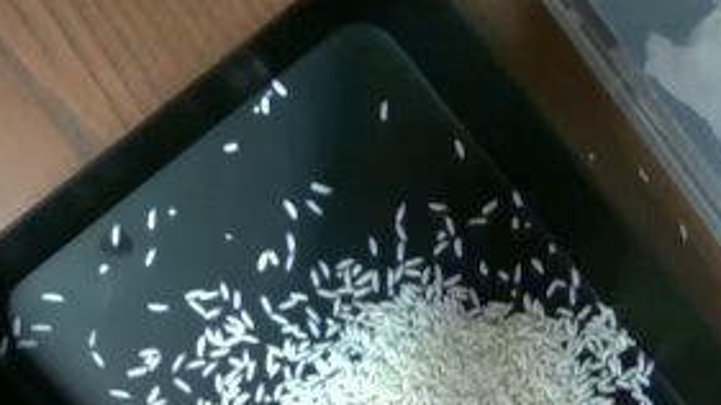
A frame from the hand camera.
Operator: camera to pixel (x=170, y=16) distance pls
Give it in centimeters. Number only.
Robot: 27.7
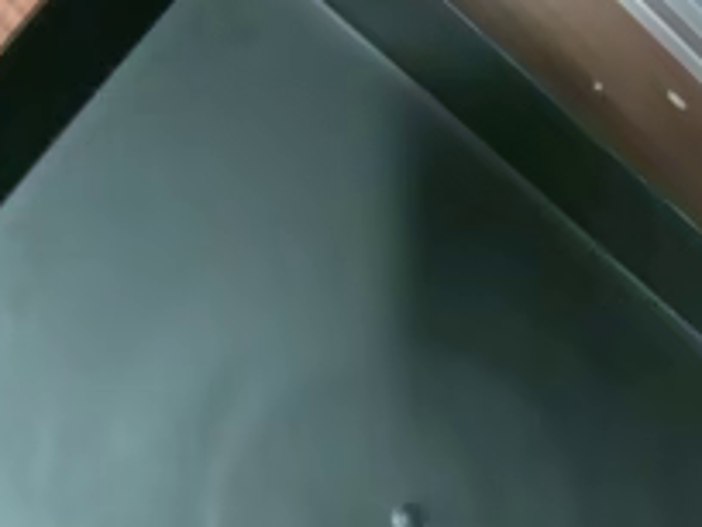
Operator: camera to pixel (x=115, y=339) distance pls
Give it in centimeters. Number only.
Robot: 27.4
